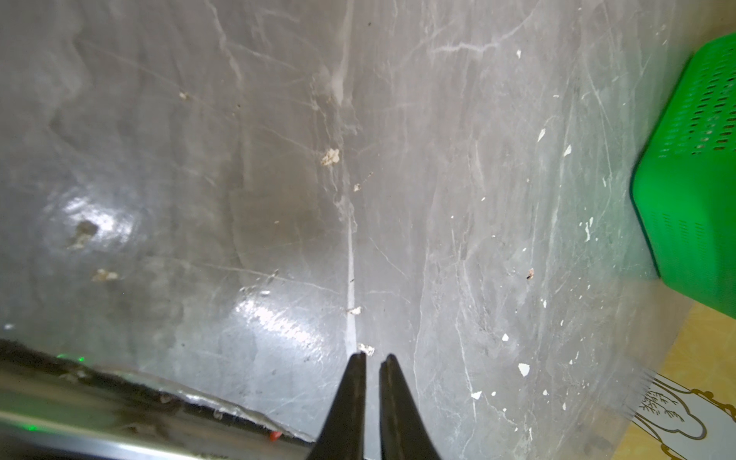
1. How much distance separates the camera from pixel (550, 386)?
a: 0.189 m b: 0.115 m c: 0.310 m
c
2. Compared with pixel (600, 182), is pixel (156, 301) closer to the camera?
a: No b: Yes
b
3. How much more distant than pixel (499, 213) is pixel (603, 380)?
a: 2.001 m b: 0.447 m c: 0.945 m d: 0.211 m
d
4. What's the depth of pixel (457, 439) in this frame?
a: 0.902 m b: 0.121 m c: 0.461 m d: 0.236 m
d
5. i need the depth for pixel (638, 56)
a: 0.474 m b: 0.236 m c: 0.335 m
b
